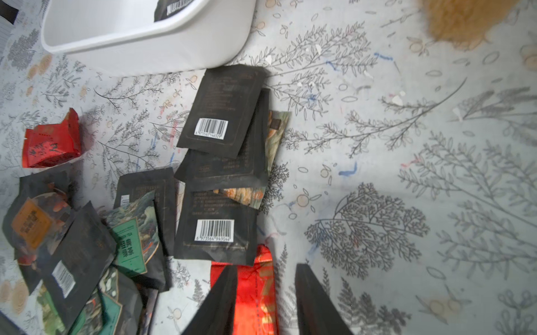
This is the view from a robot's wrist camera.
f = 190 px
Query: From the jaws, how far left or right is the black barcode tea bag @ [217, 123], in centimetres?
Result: left: 4.5
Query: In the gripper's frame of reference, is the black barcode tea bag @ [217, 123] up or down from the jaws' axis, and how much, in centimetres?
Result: up: 4.5
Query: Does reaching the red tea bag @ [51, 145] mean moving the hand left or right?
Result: left
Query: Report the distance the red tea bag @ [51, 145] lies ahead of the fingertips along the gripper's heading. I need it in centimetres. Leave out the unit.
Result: 15.8
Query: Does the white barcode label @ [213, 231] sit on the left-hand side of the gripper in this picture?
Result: Yes
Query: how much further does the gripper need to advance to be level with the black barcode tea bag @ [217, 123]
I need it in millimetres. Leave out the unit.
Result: 104
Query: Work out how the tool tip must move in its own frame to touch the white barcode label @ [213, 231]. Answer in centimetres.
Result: left: 4.4, down: 2.6, forward: 5.5
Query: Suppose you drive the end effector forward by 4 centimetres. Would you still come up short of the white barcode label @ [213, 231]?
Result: Yes
